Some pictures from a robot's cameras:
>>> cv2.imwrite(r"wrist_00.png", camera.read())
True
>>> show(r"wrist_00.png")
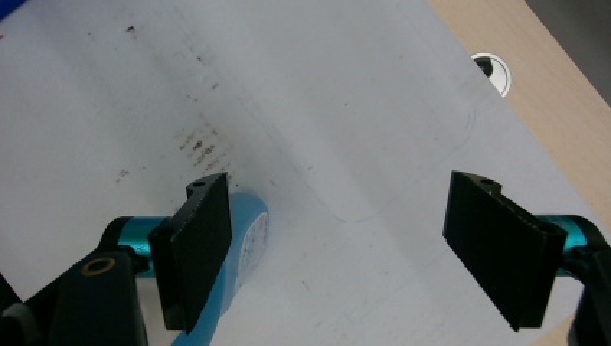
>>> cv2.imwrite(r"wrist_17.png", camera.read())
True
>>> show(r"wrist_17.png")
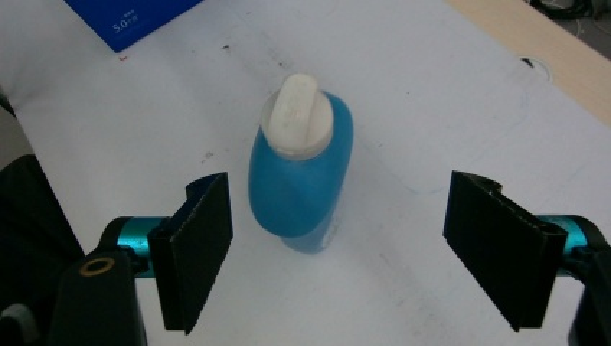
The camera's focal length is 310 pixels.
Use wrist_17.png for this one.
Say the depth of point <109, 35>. ~37.5 cm
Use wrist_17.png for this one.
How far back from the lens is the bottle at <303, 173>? ~15.2 cm
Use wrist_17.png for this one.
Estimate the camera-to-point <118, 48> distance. ~39.4 cm
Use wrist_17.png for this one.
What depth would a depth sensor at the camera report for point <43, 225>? ~34.5 cm
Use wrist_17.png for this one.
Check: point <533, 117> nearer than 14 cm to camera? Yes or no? No
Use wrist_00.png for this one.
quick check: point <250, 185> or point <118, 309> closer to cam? Point <118, 309>
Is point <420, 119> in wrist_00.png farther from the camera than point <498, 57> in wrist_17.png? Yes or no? No
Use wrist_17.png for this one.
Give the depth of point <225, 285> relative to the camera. ~30.3 cm
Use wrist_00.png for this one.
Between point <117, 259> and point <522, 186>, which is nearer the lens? Point <117, 259>
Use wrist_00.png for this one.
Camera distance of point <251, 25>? ~30.9 cm
